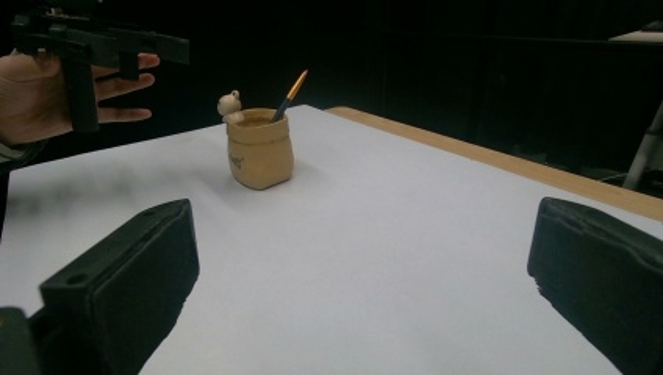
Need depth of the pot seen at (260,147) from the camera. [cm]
Estimated at 37.9 centimetres.
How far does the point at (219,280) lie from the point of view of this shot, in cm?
Maybe 27.1 centimetres.
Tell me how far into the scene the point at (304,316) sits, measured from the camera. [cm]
23.8 centimetres.
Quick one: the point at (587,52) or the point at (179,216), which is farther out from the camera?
The point at (587,52) is further.
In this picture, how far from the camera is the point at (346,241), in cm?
It's about 31.2 centimetres away.
